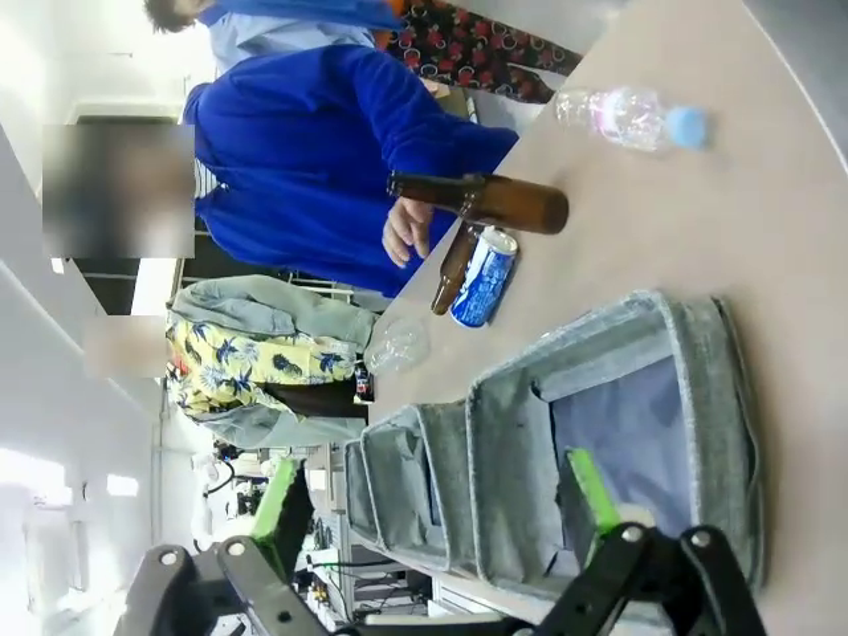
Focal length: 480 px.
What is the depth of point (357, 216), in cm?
86.3
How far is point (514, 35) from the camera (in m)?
1.445
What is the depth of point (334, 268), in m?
0.995
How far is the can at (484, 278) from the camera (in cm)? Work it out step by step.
True size: about 5.1 cm
Edges: (467, 271), (503, 286)
Size in the image = sqrt((503 - 467)^2 + (286 - 271)^2) = 39 px
Distance = focal length * true size / size in the image = 480 * 5.1 / 39 = 62.8 cm
